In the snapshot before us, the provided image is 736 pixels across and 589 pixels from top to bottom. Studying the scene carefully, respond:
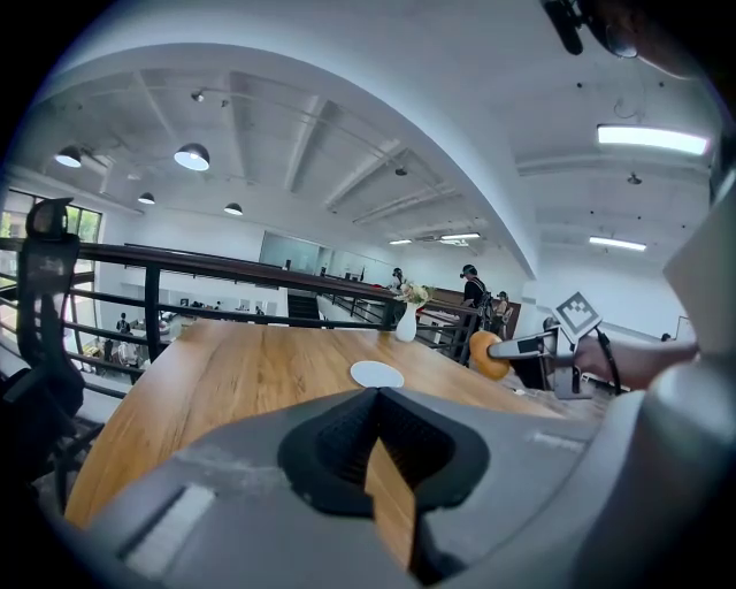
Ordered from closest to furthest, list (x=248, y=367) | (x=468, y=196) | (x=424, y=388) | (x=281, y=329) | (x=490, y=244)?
(x=248, y=367) → (x=424, y=388) → (x=281, y=329) → (x=468, y=196) → (x=490, y=244)

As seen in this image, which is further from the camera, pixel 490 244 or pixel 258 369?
pixel 490 244

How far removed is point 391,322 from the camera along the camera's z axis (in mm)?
1119

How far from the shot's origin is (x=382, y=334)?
0.914m

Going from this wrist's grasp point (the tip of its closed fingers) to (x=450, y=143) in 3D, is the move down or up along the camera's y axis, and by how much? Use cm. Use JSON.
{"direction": "up", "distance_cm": 135.9}

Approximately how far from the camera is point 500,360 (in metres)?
0.245

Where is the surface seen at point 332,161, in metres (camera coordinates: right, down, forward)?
(-0.885, -3.197, 3.434)

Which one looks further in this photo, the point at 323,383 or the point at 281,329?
the point at 281,329

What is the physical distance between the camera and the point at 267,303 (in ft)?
14.750

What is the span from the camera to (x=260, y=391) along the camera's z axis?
11.63 inches

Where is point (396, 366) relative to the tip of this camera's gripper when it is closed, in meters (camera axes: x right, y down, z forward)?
(0.080, 0.187, 0.461)

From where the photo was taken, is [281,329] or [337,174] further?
[337,174]

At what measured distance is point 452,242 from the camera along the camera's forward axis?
15.150ft

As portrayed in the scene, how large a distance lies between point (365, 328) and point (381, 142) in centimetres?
338.2

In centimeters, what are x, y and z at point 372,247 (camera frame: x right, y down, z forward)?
(5.6, -179.8, 620.6)

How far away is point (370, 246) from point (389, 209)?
70.17 inches

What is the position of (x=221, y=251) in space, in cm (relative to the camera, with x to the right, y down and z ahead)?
(-457.1, -140.0, 426.6)

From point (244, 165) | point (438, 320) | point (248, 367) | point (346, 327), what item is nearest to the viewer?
point (248, 367)

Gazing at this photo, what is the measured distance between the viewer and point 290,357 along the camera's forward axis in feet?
1.527

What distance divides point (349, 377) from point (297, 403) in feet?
0.547

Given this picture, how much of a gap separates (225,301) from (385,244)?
5.397 meters

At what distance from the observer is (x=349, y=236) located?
5.913 metres

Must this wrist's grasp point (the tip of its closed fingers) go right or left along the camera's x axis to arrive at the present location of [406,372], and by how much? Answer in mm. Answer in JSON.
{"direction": "right", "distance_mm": 111}

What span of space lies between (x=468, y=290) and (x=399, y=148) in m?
2.632

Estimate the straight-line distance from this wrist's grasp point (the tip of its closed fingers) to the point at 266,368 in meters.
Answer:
0.401

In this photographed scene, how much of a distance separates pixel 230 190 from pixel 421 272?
6750 millimetres

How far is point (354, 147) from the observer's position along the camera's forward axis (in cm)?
289.4
